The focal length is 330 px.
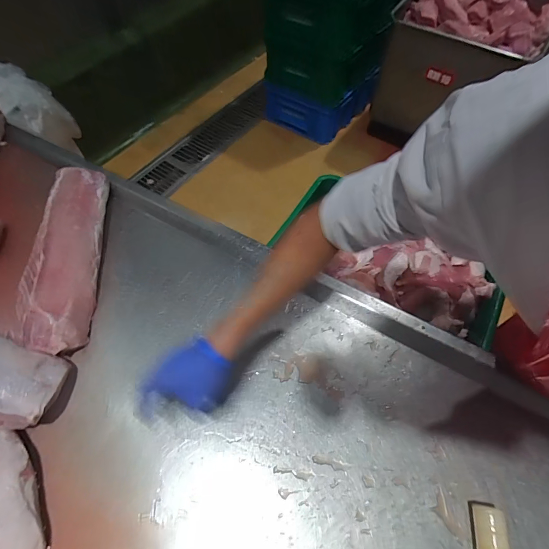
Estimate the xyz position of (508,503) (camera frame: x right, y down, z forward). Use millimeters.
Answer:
(335, 329, 469)

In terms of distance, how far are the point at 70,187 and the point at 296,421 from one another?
2.256 feet

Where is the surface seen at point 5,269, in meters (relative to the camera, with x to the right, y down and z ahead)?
(-0.592, -0.012, 0.716)

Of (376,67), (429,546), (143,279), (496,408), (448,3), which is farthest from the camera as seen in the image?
(376,67)

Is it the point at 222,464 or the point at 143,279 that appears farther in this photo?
the point at 143,279

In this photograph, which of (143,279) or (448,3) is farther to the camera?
(448,3)

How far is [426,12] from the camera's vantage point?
77.39 inches

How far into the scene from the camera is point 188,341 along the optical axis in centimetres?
60.1

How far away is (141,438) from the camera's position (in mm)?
515

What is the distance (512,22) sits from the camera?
1.823 meters

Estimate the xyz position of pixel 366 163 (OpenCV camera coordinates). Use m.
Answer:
(0.677, -0.816, 2.470)

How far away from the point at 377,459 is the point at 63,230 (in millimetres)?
725

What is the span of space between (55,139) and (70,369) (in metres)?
1.019

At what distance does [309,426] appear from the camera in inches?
20.66

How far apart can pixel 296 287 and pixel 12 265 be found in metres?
0.663

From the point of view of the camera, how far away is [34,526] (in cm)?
43.6

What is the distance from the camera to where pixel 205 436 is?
1.696 feet

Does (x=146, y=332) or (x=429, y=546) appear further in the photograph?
(x=146, y=332)

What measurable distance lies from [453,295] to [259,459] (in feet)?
1.714

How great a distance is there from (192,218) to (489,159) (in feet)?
2.001

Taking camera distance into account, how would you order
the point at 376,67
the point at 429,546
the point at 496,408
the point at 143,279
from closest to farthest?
the point at 429,546, the point at 496,408, the point at 143,279, the point at 376,67

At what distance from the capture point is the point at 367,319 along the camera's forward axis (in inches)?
24.24

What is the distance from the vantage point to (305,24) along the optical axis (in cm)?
195.5
